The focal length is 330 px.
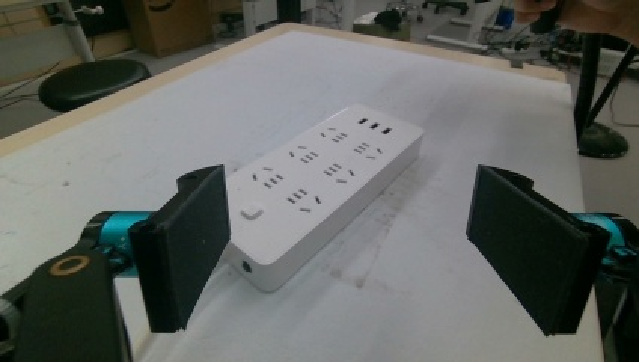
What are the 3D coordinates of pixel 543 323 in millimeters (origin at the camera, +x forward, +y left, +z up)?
(73, -50, -32)

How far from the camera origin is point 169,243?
6.8cm

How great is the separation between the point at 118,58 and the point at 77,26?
869 millimetres

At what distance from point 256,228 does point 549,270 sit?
0.174 metres

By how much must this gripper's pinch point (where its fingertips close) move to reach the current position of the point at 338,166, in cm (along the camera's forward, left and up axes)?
(15.9, -0.6, 1.9)

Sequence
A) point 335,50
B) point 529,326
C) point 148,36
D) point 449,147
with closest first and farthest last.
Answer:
point 529,326 → point 449,147 → point 335,50 → point 148,36

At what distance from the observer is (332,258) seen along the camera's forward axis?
0.237 metres

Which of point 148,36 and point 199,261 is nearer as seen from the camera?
point 199,261

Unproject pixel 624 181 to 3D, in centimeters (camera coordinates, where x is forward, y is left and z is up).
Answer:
(142.3, -133.6, -0.3)

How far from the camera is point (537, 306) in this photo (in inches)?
2.97

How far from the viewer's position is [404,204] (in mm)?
282

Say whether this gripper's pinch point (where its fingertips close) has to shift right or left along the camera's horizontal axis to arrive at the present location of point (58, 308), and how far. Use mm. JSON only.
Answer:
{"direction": "left", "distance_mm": 52}

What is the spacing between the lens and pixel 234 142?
348 millimetres

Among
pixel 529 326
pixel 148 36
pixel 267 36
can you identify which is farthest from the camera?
pixel 148 36

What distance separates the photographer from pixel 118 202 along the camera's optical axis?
275 mm

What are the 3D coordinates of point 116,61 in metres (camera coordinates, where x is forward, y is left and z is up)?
(1.103, 0.689, 0.408)

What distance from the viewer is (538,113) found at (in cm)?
41.9

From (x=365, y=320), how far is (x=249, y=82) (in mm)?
372

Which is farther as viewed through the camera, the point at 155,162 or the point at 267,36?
the point at 267,36

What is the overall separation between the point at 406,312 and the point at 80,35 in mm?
1867

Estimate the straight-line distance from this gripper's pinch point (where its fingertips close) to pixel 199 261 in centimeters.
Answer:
5.2

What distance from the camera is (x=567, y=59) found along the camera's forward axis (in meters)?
2.338

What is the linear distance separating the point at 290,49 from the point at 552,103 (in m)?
0.414

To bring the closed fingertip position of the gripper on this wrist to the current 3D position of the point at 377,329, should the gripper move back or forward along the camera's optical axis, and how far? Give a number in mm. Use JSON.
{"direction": "forward", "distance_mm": 85}

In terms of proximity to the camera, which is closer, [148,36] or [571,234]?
[571,234]

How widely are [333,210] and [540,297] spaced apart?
0.165m

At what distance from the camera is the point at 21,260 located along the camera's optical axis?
0.230m
